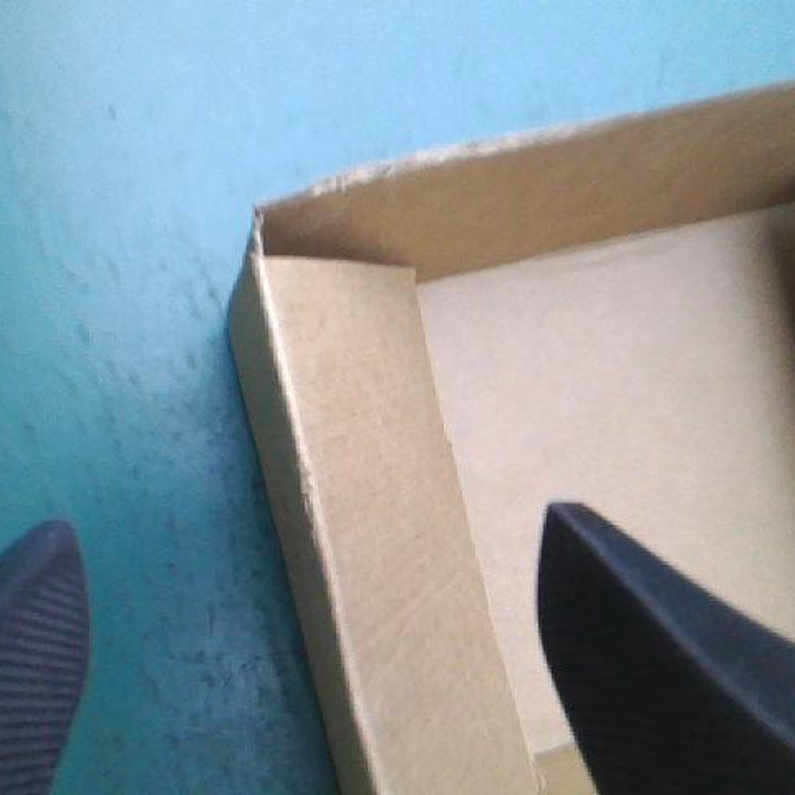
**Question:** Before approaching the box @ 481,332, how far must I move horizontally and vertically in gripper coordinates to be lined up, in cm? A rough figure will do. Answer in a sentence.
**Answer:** In gripper coordinates, pointing the fingers straight at the box @ 481,332 calls for a shift of 7 cm right and 3 cm down.

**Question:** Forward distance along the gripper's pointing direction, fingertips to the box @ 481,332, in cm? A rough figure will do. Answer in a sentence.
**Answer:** In the pointing direction, the distance still to close between the jaws and the box @ 481,332 is 19 cm.

